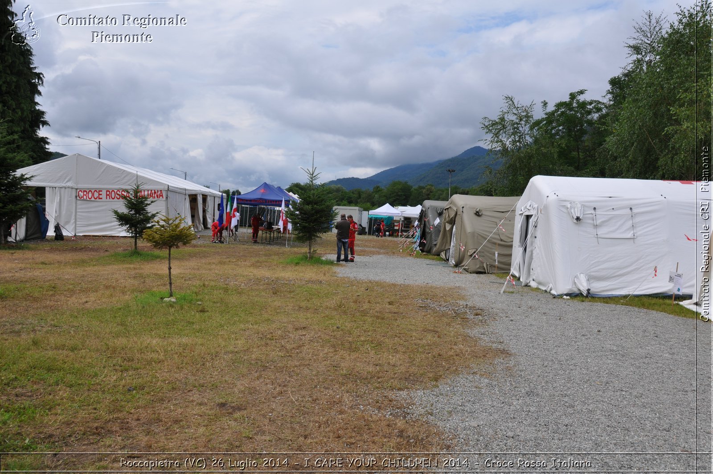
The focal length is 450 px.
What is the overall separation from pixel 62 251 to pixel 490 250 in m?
14.9

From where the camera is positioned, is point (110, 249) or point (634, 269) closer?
point (634, 269)

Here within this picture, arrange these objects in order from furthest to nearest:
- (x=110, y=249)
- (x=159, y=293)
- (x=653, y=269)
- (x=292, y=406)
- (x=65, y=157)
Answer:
1. (x=65, y=157)
2. (x=110, y=249)
3. (x=653, y=269)
4. (x=159, y=293)
5. (x=292, y=406)

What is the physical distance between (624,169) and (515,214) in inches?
367

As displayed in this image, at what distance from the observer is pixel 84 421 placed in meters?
3.63

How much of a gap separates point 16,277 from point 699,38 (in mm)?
22798

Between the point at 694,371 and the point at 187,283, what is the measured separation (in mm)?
9308

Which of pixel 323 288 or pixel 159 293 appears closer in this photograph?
pixel 159 293

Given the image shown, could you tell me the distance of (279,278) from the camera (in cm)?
1189

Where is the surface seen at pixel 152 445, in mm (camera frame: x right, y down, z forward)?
(-1498, 1532, 3332)

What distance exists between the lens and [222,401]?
13.6ft

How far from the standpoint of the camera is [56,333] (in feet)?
19.4

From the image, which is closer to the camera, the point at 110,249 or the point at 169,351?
the point at 169,351

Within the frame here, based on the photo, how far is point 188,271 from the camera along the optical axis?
12336 millimetres

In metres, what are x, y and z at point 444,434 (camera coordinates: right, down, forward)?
(0.72, 1.61, 3.71)

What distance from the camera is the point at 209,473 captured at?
305cm

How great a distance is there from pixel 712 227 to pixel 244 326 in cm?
956

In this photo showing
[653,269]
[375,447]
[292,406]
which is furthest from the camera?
[653,269]

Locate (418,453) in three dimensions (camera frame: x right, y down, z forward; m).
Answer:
(0.46, 1.62, 3.39)

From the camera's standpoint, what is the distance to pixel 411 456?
3.35 meters

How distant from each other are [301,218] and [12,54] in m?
26.5

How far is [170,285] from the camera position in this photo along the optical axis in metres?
8.18

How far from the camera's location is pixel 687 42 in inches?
681
